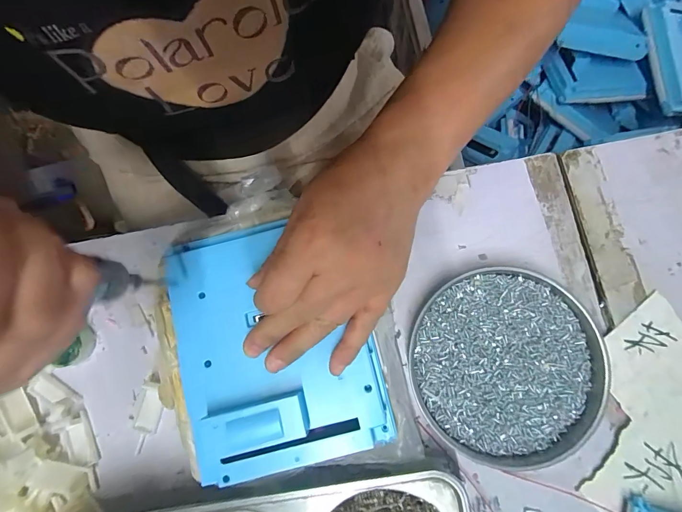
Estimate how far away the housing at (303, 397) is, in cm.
23.4
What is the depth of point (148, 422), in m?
0.28
